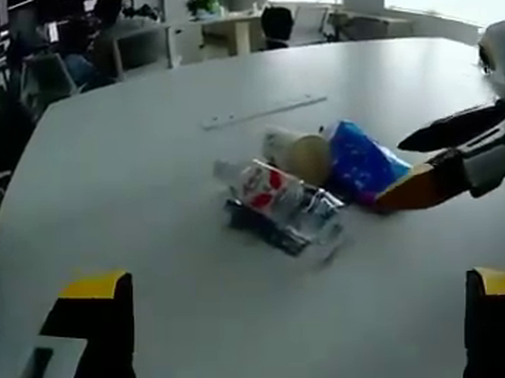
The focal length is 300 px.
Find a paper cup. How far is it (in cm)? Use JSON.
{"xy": [299, 154], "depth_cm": 34.7}
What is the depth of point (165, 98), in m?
0.74
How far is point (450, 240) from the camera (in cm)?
30.1
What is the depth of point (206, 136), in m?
0.54
